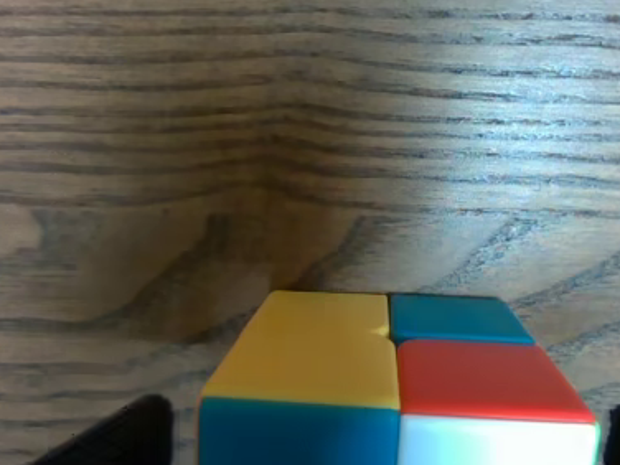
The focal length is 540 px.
the cube near (356, 345) horizontal offset from tool tip (mm; count right as positive) ... -5
camera depth of the cube near (356, 345) (mm) ... 84
